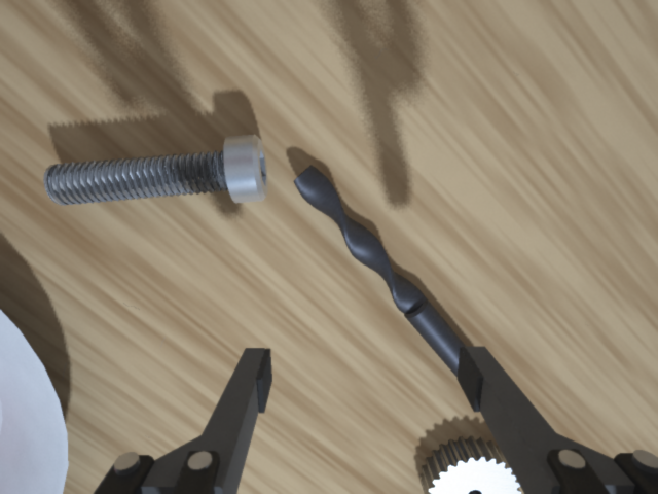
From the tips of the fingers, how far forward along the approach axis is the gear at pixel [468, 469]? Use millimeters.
about 37 mm

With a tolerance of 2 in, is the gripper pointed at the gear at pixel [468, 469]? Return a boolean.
false

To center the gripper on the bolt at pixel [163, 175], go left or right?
left

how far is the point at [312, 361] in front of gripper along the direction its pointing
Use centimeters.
about 5.0 cm

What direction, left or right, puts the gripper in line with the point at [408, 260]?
right

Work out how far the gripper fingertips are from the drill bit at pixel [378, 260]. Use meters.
about 0.048 m

